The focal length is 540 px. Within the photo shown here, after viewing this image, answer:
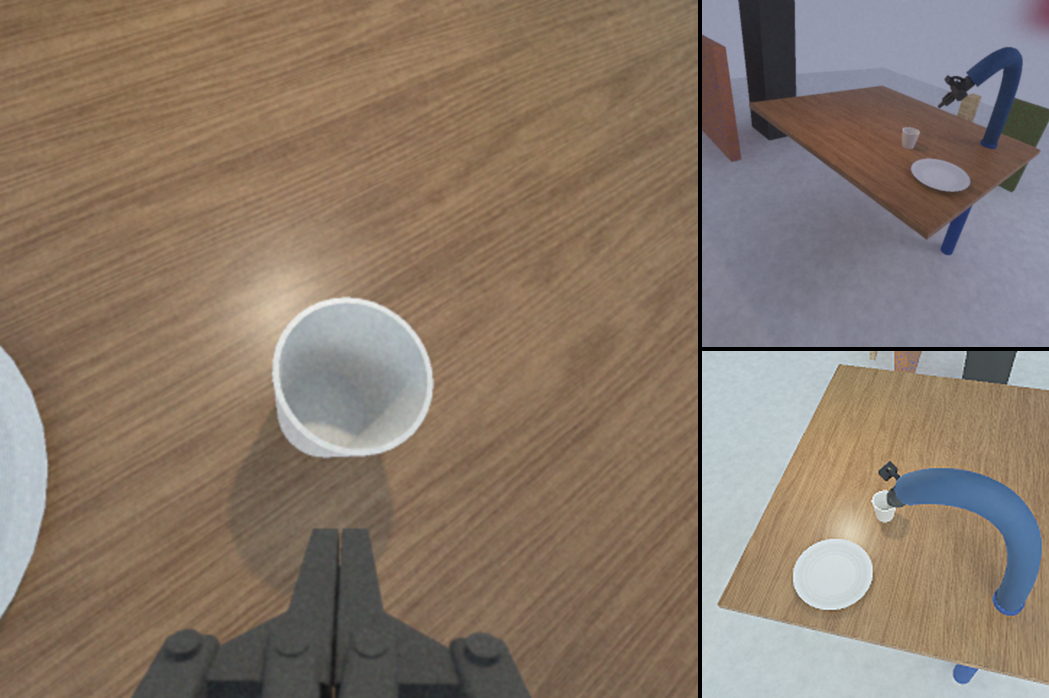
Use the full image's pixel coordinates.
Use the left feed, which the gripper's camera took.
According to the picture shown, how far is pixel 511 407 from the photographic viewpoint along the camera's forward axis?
390mm

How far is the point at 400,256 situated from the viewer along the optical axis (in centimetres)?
41.2

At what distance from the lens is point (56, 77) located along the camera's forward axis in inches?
15.47

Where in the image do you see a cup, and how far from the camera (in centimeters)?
[350,378], 36.0 centimeters

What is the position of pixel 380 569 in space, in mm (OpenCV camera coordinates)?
(19, 135, 328)

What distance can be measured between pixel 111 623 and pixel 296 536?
10.8cm

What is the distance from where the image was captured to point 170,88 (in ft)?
1.360

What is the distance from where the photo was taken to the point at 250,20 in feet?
1.507

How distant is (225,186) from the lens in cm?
39.6

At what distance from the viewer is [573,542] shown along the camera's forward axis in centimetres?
36.6

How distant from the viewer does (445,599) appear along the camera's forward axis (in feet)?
1.087

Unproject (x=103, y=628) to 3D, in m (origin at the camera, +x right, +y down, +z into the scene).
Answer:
(-0.131, 0.149, 0.281)
